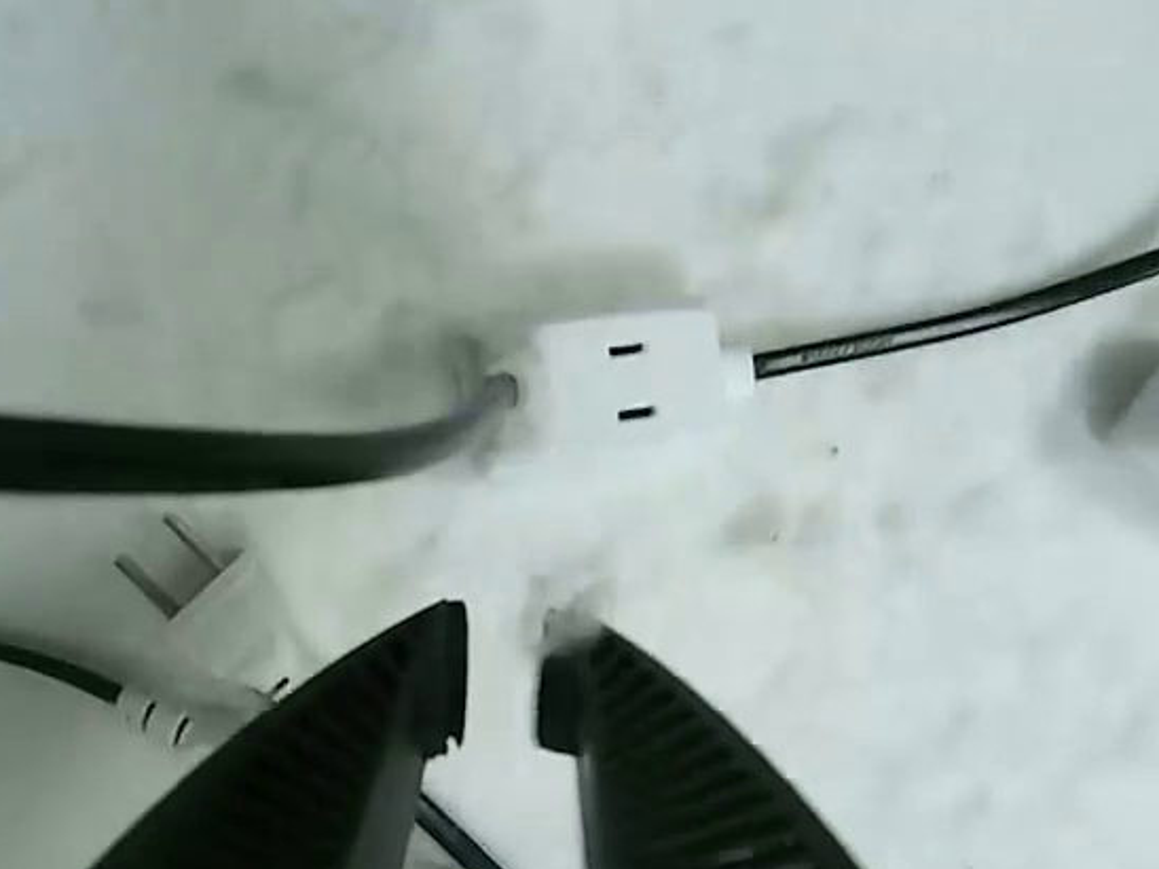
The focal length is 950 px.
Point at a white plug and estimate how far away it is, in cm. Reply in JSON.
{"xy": [627, 379], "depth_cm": 19.1}
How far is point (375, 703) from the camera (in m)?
0.111
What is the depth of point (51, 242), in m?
0.187
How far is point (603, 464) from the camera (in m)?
0.195
